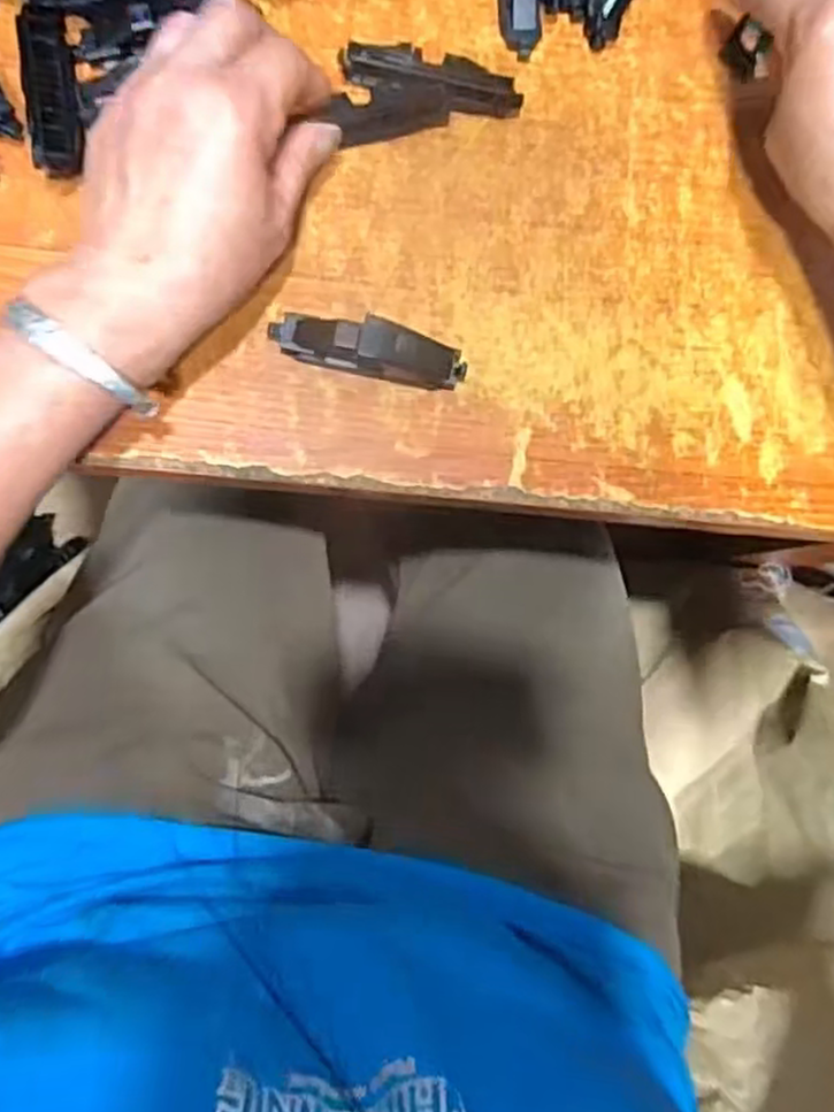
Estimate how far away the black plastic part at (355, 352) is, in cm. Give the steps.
Edge pixels: (268, 327), (466, 372)
Actual size ≈ 8.5 cm
Size in the image = √((466 − 268)² + (372 − 327)²) = 203 px
Focal length ≈ 850 px
Depth = focal length × actual size / size in the image = 850 × 8.5 / 203 = 35.6 cm
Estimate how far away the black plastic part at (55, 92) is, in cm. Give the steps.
Edge pixels: (39, 5), (63, 179)
Actual size ≈ 7.3 cm
Size in the image = √((63 − 39)² + (179 − 5)²) = 176 px
Depth = focal length × actual size / size in the image = 850 × 7.3 / 176 = 35.3 cm
